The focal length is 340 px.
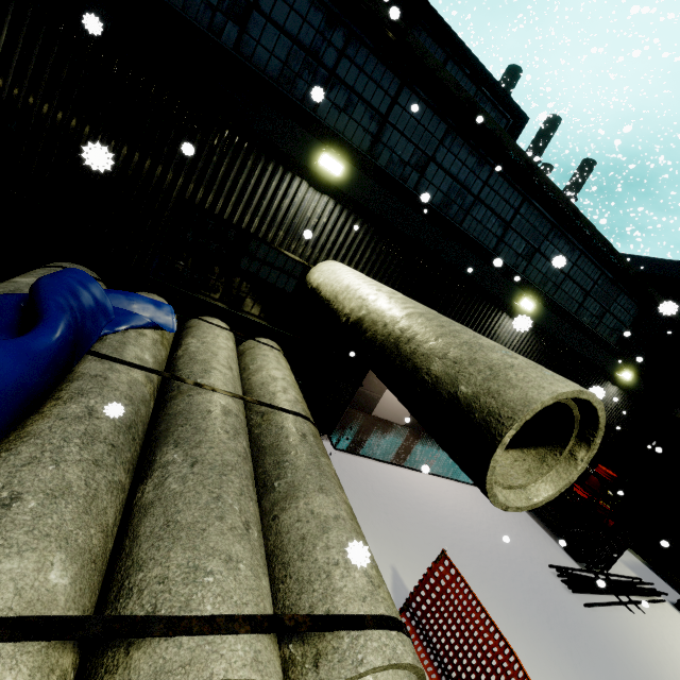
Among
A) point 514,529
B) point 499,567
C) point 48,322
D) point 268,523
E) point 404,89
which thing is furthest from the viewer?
point 514,529

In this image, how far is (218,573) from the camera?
6.72 feet

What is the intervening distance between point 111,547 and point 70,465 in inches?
23.5

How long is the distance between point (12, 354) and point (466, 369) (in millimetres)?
3114

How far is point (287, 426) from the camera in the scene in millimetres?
4156

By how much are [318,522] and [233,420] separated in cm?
139

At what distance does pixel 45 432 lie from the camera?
2342mm

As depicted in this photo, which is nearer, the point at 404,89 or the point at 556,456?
the point at 556,456

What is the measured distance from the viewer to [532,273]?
892 cm

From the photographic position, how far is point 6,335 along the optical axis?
291 centimetres

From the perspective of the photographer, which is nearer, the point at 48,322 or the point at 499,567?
the point at 48,322

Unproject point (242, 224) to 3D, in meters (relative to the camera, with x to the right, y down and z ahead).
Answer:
(-1.75, -2.07, 6.11)

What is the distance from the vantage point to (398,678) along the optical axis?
2107mm

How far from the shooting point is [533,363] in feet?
8.79

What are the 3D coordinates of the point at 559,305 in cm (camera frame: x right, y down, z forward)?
(611, -96, 947)

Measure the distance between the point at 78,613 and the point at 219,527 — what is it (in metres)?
0.80

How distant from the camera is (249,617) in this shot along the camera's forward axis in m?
1.89

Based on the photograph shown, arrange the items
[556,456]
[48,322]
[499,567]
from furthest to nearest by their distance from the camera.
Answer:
1. [499,567]
2. [556,456]
3. [48,322]

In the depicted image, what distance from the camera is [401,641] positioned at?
2.27 metres

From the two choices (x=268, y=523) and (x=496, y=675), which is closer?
(x=268, y=523)

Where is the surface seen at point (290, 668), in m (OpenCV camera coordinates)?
(-0.31, 2.05, 2.12)

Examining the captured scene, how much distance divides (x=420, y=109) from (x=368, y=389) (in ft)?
24.5

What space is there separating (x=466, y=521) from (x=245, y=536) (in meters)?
7.51
